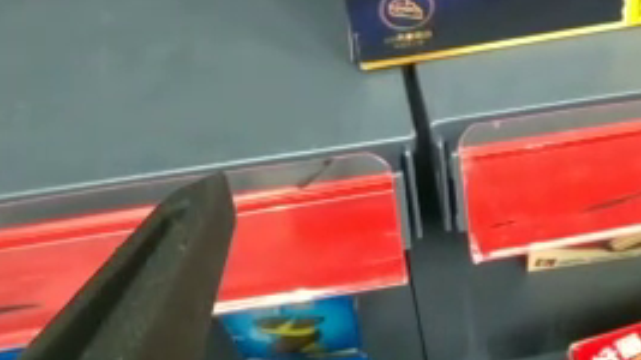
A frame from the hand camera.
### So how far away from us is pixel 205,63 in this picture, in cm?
27.9 centimeters

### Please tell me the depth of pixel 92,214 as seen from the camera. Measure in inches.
10.0 inches

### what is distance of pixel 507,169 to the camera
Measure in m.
0.246 meters

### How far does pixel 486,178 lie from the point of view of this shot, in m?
0.247 meters

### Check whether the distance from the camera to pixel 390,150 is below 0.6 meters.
yes

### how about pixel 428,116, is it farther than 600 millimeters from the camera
no

